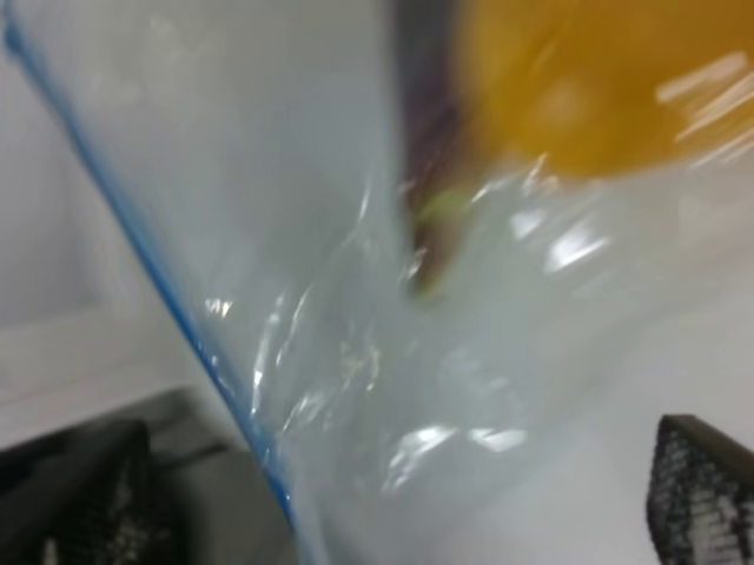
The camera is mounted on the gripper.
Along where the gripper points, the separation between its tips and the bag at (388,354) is eight inches.
